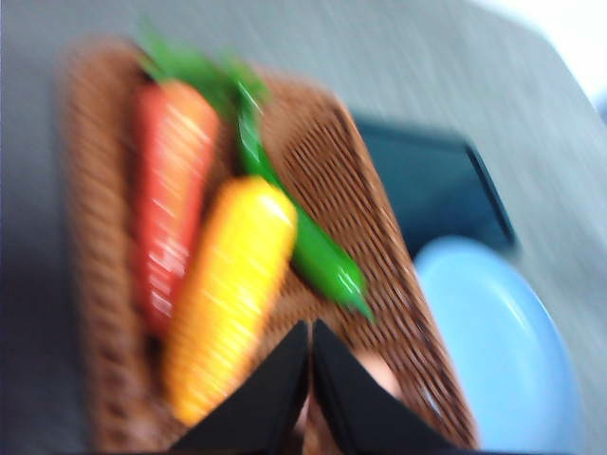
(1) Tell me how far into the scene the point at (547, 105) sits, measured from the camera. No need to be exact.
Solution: Approximately 80 centimetres.
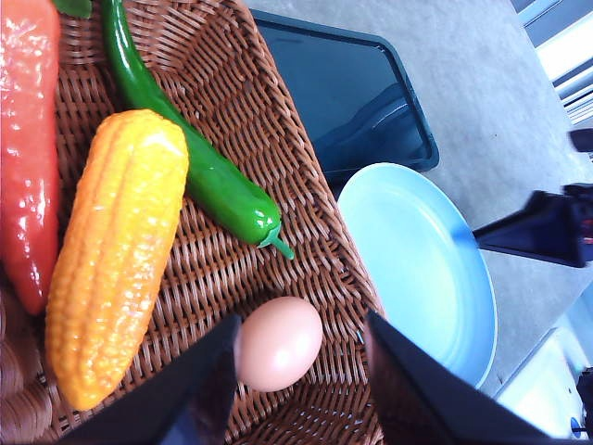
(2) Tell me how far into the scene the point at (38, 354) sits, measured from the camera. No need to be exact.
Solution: Approximately 19 centimetres.
